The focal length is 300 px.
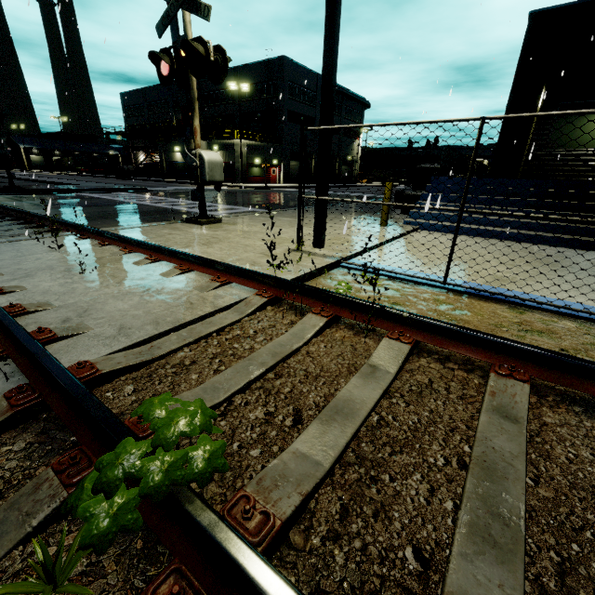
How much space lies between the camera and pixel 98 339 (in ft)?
7.95

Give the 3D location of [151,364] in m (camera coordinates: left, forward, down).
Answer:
(1.10, 2.23, 0.51)

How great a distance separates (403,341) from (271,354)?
3.53 ft

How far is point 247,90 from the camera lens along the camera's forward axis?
137 ft

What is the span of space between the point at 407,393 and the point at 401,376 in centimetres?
18

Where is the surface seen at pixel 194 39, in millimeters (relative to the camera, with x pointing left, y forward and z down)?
(2135, 6184, -5362)

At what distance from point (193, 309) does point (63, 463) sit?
1817 mm

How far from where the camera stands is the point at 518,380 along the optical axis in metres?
2.00

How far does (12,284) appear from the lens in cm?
346

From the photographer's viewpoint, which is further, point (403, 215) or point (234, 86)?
point (234, 86)

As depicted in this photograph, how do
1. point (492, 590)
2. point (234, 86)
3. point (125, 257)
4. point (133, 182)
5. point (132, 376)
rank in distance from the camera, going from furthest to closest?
point (133, 182)
point (234, 86)
point (125, 257)
point (132, 376)
point (492, 590)

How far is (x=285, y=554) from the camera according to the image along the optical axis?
114 centimetres

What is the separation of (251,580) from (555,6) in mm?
15407

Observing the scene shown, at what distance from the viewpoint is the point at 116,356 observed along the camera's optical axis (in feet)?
7.16

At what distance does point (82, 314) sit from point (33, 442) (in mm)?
1560

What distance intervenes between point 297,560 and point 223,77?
8225 millimetres

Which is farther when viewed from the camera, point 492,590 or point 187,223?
point 187,223

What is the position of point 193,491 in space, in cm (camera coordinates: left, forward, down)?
(37, 107, 70)

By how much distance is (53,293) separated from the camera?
3275 millimetres

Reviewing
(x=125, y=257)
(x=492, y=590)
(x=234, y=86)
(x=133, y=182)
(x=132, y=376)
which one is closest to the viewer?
(x=492, y=590)

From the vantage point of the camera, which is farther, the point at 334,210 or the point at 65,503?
the point at 334,210

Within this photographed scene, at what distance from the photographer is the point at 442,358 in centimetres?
241

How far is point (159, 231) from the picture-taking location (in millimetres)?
6805
